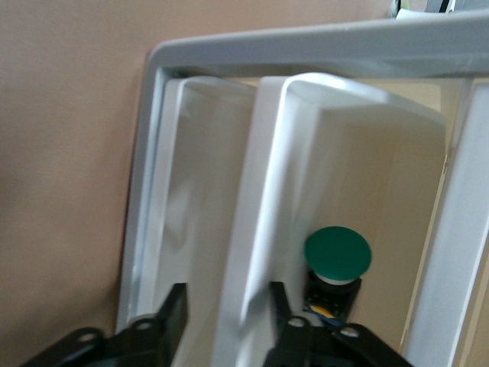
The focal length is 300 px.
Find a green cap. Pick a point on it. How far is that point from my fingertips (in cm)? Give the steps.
Where the fingertips would meet: pixel (228, 298), depth ≈ 16.4 cm
Green cap: pixel (338, 254), depth ≈ 17.2 cm
Ahead = object depth - fingertip depth = 17.2 - 16.4 = 0.8 cm
Right of the fingertips ≈ 6.4 cm
Down from the fingertips ≈ -2.3 cm
Distance = sqrt(ahead^2 + right^2 + down^2) = sqrt(0.8^2 + 6.4^2 + (-2.3)^2) = 6.8 cm
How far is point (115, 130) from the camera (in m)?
0.154
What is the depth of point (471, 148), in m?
0.080
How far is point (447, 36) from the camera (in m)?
0.086
